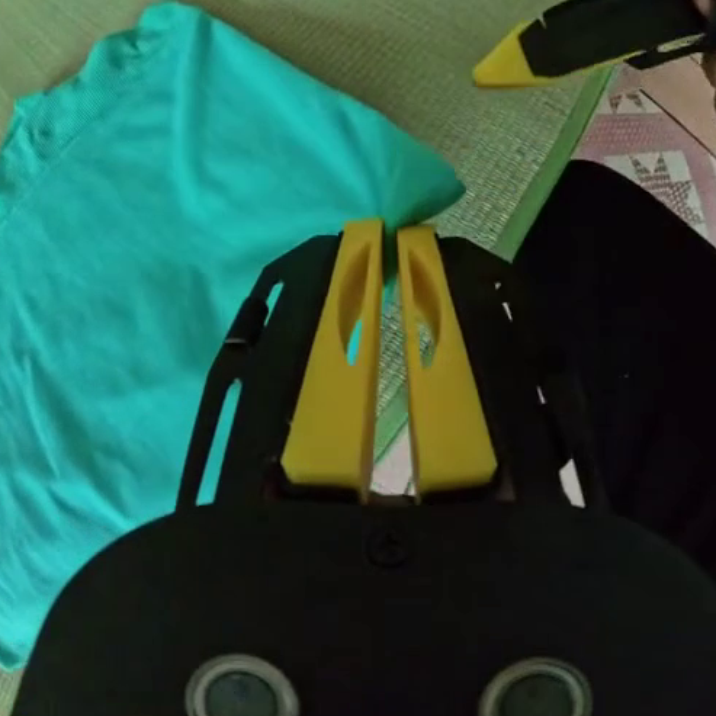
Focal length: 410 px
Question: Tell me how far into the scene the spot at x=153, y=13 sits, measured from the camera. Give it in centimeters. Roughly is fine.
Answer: Estimated at 26 cm.

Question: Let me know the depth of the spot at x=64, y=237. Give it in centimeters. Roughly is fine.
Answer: Approximately 26 cm.

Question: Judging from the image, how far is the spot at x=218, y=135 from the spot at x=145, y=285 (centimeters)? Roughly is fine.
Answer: My estimate is 12 cm.

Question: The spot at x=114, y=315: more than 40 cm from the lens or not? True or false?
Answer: False.

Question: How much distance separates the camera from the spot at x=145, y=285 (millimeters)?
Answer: Looks like 264 mm.

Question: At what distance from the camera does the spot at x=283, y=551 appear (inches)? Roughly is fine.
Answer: 2 in.

